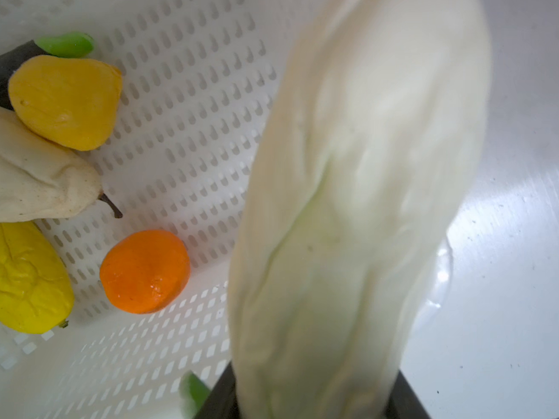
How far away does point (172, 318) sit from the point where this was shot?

Approximately 23.7 centimetres.

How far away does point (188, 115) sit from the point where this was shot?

Approximately 22.3 centimetres.

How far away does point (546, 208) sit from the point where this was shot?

Approximately 20.0 centimetres.

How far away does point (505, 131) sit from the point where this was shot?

Approximately 19.1 centimetres.

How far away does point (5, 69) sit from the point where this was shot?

Approximately 20.4 centimetres.

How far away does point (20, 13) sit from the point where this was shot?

Approximately 22.1 centimetres.

